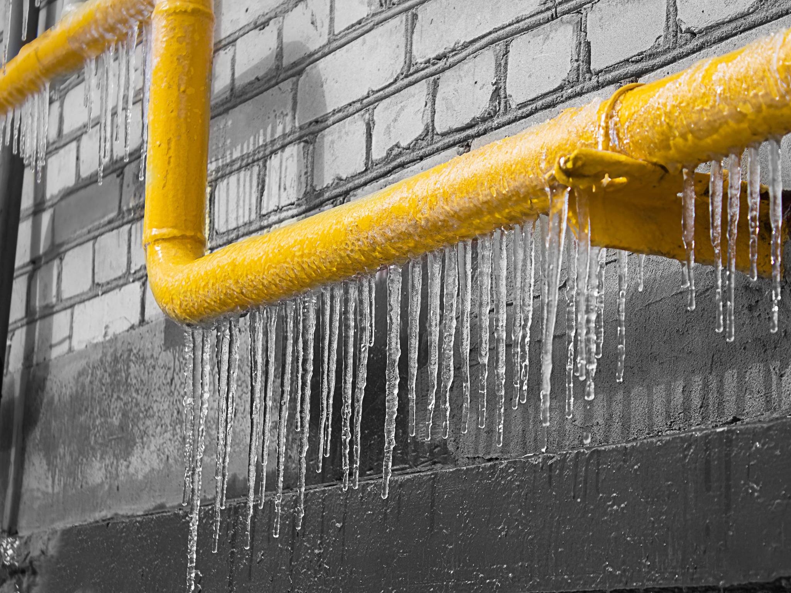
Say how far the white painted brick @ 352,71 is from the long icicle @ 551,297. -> approximately 0.82 meters
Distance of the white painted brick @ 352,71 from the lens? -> approximately 2.63 meters
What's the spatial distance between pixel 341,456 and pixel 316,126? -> approximately 0.54 meters
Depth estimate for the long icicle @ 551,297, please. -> approximately 1.94 meters
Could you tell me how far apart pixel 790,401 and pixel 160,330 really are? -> approximately 1.28 meters
